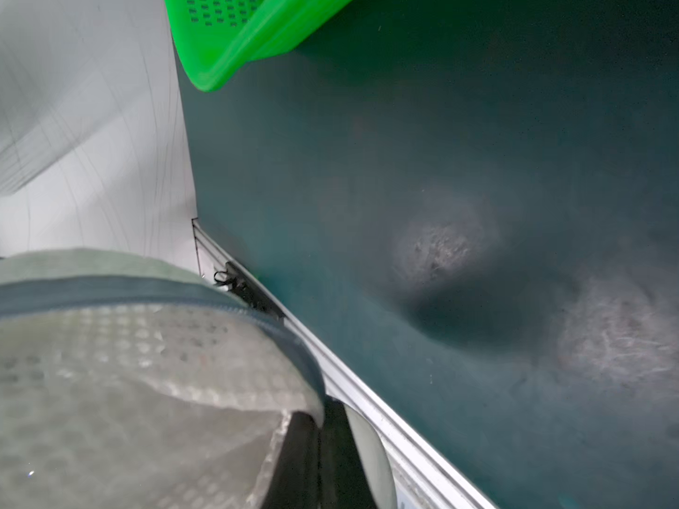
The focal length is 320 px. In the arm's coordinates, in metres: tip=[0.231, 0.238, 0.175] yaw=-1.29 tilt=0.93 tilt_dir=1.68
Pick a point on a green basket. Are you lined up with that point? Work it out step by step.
Green basket: pixel (226, 22)
Spot straight below the gripper: (539, 274)
Offset right in the image ≈ -0.283 m
Offset up in the image ≈ 0.169 m
Image right, in the arm's axes = (cos(yaw), sin(yaw)) = (cos(-1.29), sin(-1.29)) = (0.277, -0.961)
Image up, in the arm's axes = (-sin(yaw), cos(yaw)) = (0.961, 0.277)
Move = offset right × image right + offset up × image up = -0.283 × (0.277, -0.961) + 0.169 × (0.961, 0.277) = (0.084, 0.319) m
Goal = tip + move = (0.231, 0.238) + (0.084, 0.319) = (0.315, 0.557) m
Distance to move = √(0.084² + 0.319²) = 0.330 m
Lined up (within 0.02 m)? 0.330 ≥ 0.02, so no
